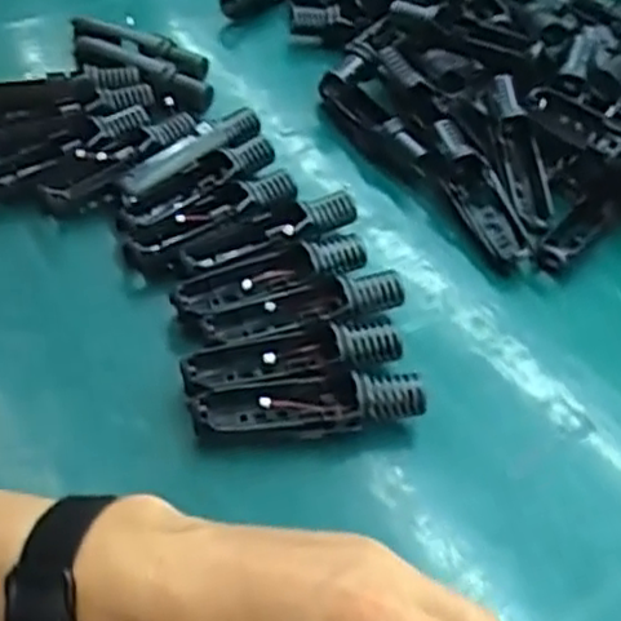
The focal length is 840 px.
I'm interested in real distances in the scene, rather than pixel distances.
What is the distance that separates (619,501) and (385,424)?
12.7cm

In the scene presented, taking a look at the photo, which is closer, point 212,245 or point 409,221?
point 212,245

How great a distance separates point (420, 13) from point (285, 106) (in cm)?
13.5

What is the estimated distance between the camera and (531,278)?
564mm

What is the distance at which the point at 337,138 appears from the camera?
2.053 ft

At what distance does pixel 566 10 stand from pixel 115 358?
50.4 centimetres

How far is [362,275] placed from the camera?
0.511 meters

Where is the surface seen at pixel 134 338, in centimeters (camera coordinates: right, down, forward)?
(-10.3, 1.7, 49.1)

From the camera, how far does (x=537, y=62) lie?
634mm

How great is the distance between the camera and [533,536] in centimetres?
43.5

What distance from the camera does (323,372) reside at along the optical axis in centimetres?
45.7

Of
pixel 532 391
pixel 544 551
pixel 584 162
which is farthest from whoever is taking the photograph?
pixel 584 162

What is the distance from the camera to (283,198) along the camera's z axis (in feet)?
1.781

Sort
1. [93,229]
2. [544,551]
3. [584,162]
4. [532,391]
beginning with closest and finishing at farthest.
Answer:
[544,551], [532,391], [93,229], [584,162]

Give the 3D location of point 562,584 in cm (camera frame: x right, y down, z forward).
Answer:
(12.1, 13.2, 42.0)

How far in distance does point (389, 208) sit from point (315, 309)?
0.458ft

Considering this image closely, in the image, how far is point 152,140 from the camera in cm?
56.1

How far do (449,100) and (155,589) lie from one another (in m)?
0.439

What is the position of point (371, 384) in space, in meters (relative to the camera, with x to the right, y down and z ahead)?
(0.032, 0.039, 0.448)

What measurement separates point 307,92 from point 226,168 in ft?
0.438

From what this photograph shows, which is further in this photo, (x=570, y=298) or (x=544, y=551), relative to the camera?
(x=570, y=298)

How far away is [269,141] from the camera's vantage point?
585mm
